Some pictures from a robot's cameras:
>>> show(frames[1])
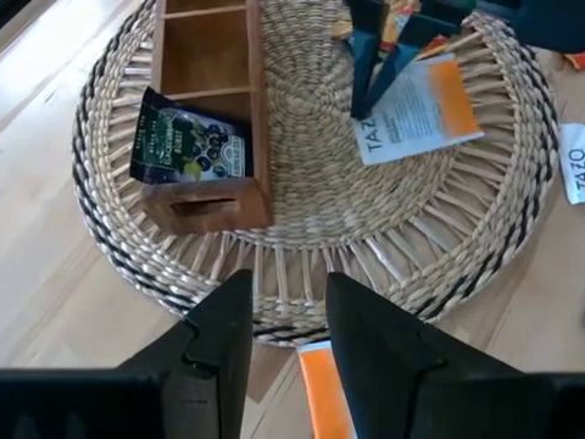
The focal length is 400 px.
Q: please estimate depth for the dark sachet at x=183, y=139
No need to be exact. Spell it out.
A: twenty-five centimetres
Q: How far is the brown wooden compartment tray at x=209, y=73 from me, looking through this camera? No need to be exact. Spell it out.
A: thirty-two centimetres
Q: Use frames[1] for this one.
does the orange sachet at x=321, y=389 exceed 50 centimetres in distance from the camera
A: no
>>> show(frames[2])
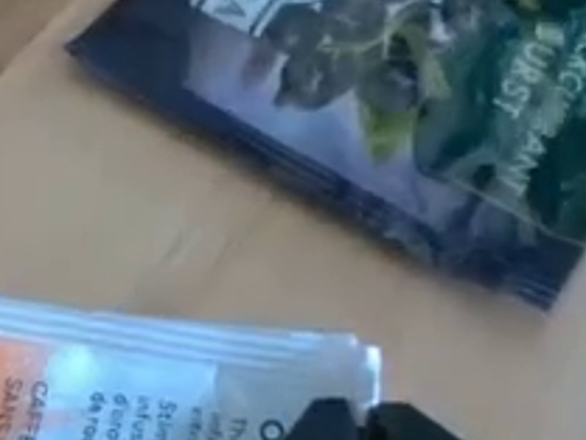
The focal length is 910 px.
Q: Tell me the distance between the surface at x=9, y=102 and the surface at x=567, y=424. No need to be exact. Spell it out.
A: twelve centimetres
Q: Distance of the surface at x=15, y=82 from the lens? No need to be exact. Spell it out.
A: seventeen centimetres
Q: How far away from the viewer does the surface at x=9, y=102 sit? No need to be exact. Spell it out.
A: seventeen centimetres
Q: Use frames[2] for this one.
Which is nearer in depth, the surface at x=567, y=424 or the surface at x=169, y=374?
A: the surface at x=169, y=374
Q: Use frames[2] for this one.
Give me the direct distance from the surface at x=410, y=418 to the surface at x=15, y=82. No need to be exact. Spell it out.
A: eleven centimetres
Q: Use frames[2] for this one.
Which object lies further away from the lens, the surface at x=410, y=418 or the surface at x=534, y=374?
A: the surface at x=534, y=374
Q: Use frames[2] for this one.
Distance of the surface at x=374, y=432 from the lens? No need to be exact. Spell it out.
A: ten centimetres
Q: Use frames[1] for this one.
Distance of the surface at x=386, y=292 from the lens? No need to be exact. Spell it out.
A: twenty-six centimetres
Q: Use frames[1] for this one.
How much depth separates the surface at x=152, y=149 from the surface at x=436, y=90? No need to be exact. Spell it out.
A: seven centimetres
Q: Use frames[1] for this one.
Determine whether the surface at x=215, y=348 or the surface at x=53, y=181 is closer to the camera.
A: the surface at x=215, y=348
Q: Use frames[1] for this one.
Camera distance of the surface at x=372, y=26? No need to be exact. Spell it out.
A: twenty-four centimetres
